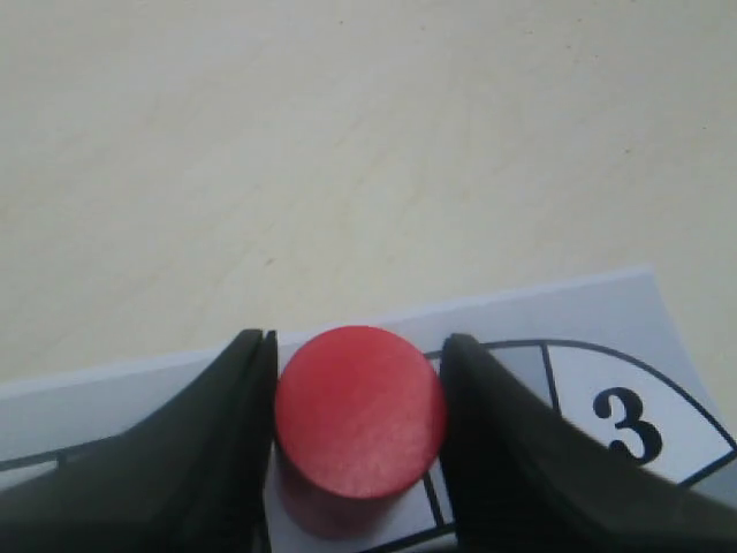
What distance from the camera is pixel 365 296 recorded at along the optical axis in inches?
6.93

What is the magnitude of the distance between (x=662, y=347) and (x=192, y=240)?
152 mm

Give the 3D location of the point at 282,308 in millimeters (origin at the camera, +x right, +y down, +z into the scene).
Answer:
(-25, 17, 170)

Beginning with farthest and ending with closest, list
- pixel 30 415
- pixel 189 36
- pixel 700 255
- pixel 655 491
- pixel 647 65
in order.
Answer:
pixel 647 65, pixel 189 36, pixel 700 255, pixel 30 415, pixel 655 491

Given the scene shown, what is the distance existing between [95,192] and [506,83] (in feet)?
0.538

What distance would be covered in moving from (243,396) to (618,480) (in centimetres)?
5.4

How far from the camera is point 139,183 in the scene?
0.187 metres

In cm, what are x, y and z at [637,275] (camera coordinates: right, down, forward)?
(9.2, 0.9, 19.5)

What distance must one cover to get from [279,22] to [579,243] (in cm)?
15.0

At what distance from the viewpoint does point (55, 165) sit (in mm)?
186

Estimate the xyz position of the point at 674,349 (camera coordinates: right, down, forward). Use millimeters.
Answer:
(98, 31, 181)

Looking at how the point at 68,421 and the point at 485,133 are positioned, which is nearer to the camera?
the point at 68,421

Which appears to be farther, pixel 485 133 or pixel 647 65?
pixel 647 65

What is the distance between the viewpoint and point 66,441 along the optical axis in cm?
14.3

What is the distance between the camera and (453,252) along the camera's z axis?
0.621ft

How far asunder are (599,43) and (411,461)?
9.06 inches

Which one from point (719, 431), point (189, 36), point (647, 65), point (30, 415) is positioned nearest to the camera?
point (30, 415)

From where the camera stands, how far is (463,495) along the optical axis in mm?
99

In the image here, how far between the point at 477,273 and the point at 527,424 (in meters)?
0.107

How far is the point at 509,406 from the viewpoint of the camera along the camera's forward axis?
8.6 centimetres

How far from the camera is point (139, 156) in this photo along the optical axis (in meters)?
0.193

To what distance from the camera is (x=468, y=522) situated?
0.314ft
